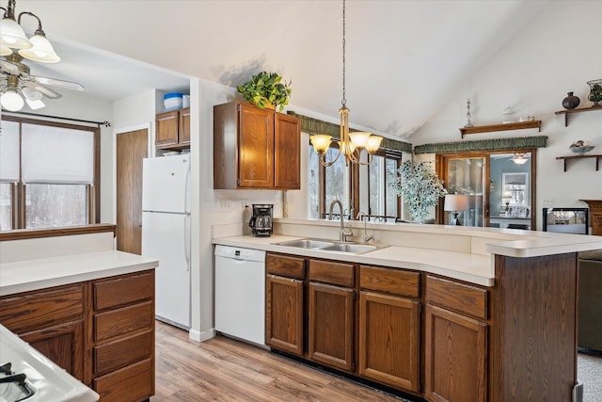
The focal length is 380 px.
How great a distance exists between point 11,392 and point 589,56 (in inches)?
294

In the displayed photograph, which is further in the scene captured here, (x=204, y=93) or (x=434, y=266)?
(x=204, y=93)

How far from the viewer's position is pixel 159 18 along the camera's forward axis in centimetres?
279

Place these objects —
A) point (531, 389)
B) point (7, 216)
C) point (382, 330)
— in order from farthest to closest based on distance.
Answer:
point (7, 216) → point (382, 330) → point (531, 389)

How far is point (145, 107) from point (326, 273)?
3.05 metres

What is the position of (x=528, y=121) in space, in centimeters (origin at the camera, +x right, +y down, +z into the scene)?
(368, -128, 623)

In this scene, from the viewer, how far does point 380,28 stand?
14.1 feet

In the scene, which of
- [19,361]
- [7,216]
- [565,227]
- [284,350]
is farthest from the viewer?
[565,227]

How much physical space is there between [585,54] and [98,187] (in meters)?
7.19

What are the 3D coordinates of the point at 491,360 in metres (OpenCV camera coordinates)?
(0.97, 0.81, 1.97)

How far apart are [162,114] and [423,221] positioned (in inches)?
159

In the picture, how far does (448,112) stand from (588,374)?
17.3ft

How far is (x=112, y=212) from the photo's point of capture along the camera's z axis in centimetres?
489

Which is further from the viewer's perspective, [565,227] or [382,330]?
[565,227]

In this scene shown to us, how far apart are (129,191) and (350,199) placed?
2996 mm

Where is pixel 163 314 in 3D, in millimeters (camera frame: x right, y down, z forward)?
(-1382, 1141, 3857)

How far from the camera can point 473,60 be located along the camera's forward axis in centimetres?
623

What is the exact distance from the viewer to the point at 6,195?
161 inches

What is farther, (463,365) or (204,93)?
(204,93)

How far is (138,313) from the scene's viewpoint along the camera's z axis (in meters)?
2.25

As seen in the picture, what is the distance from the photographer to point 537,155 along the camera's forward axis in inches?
248

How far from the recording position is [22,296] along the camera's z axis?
1.79m

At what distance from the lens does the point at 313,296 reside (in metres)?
2.83
